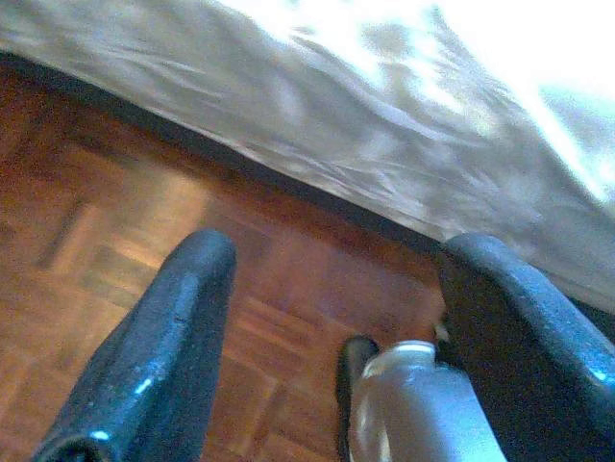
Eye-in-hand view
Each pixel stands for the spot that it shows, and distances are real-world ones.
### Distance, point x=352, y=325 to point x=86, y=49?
0.506 m

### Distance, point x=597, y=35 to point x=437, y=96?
0.101 m

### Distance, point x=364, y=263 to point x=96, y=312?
0.442 m

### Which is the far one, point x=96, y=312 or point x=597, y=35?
point x=96, y=312

